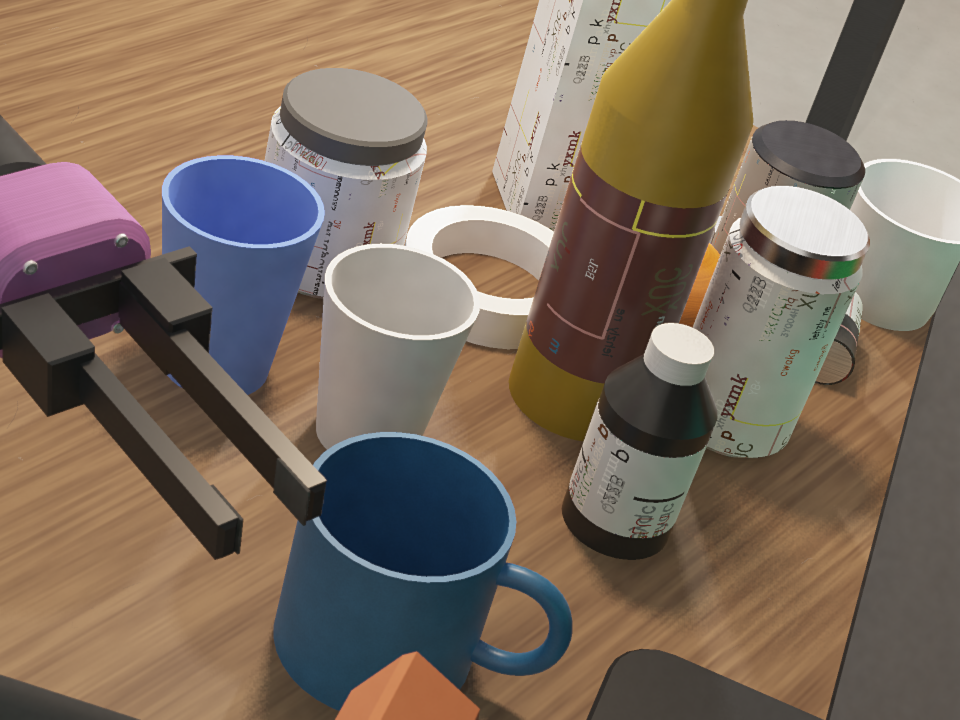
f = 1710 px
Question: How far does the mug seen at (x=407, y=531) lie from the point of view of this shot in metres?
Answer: 0.771

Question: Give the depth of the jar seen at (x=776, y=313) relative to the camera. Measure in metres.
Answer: 0.855

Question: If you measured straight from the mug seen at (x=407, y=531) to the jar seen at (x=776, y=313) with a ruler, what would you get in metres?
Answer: 0.223

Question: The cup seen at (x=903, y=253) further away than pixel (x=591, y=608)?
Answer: yes

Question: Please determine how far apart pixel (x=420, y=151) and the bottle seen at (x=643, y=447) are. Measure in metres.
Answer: 0.227

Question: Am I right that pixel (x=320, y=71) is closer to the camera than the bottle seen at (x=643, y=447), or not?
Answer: no

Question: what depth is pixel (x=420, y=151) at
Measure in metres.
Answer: 0.922

